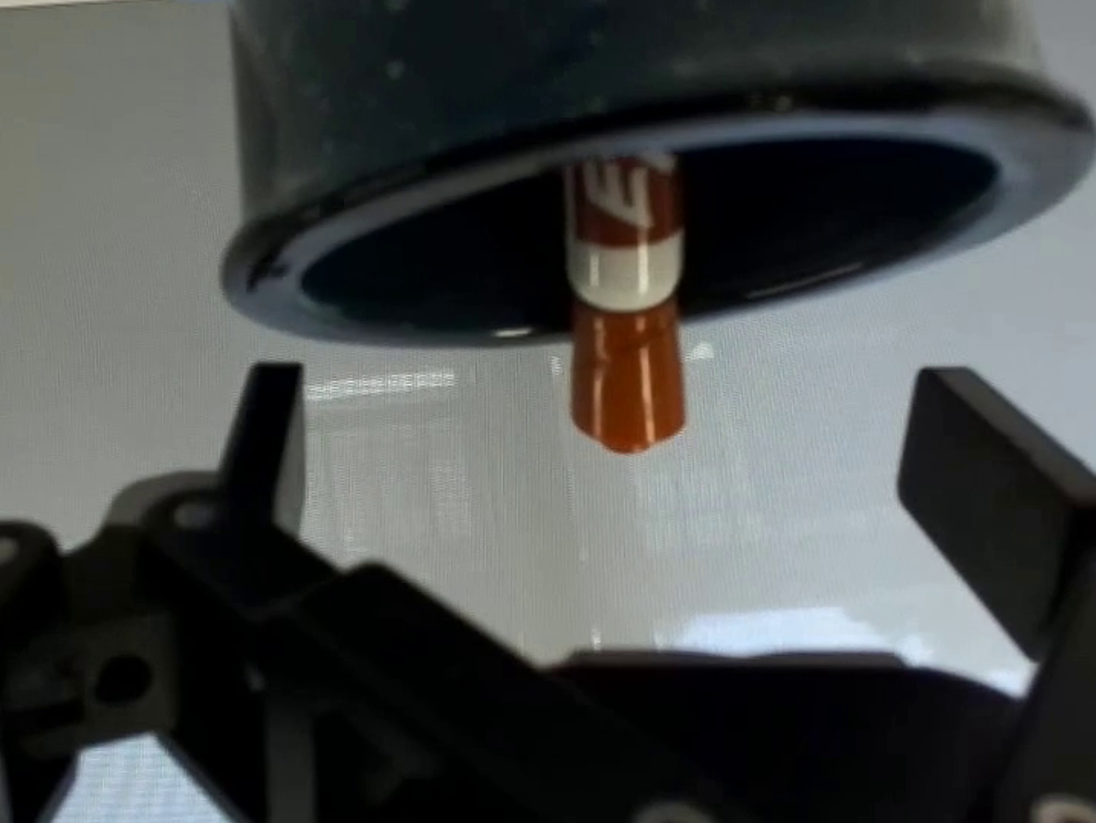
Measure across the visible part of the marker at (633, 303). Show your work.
True size ≈ 1.5 cm
Edge pixels: (574, 305), (676, 303)
Size in the image = sqrt((676 - 574)^2 + (305 - 303)^2) = 102 px
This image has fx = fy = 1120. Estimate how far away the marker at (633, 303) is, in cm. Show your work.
Depth = focal length * true size / size in the image = 1120 * 1.5 / 102 = 16.5 cm
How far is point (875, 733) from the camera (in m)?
0.088
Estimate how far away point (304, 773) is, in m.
0.099
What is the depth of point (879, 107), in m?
0.096
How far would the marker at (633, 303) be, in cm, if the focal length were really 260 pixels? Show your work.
Depth = focal length * true size / size in the image = 260 * 1.5 / 102 = 3.8 cm
